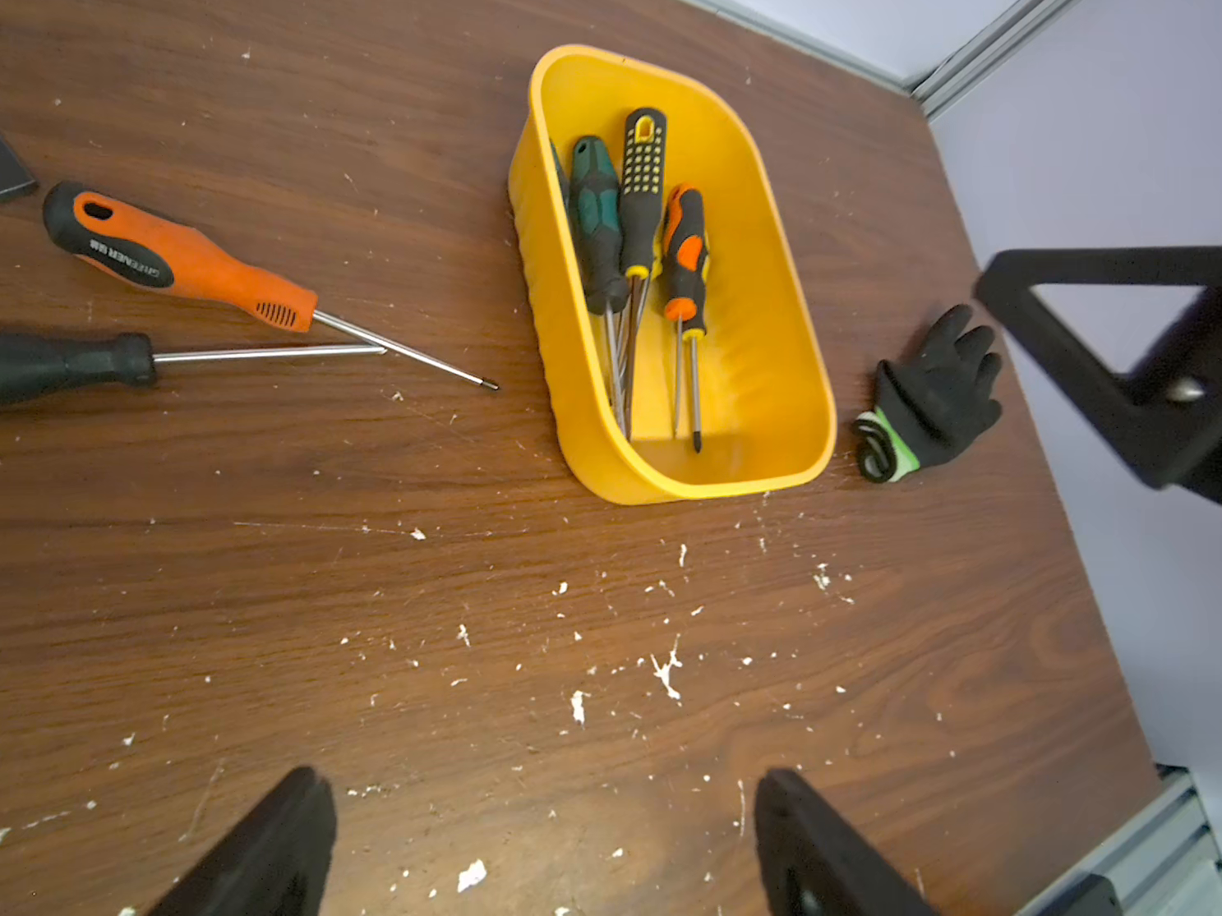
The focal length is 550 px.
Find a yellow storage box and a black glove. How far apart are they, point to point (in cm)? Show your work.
Yellow storage box: pixel (537, 289), depth ≈ 30.6 cm
Black glove: pixel (933, 399), depth ≈ 45.3 cm
Gap across the image ≈ 32.8 cm
Depth gap = 45.3 - 30.6 = 14.7 cm
Total distance = √(gap across the image² + depth gap²) = √(32.8² + 14.7²) = 35.9 cm
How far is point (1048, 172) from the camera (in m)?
0.60
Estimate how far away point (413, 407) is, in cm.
28.4
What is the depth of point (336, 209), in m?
0.29
